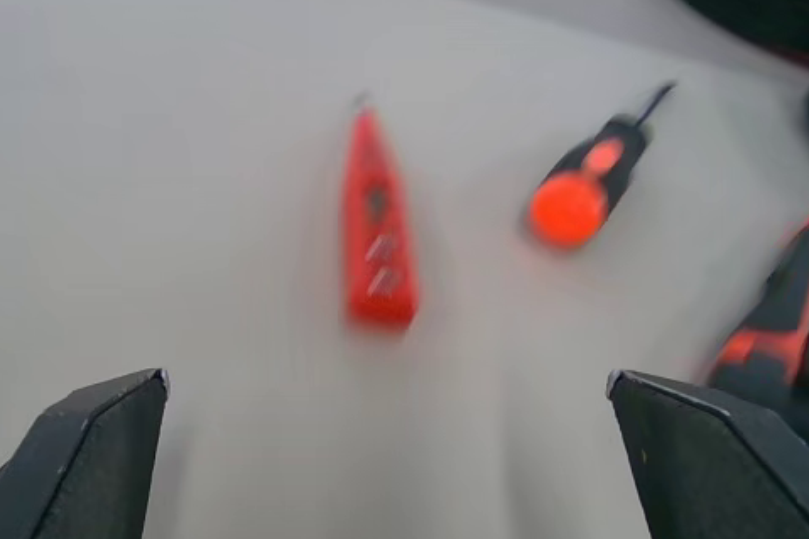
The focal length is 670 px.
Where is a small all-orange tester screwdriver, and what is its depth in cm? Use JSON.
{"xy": [380, 259], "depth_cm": 16.6}
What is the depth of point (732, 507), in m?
0.073
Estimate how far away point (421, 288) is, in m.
0.172
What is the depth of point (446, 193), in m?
0.195
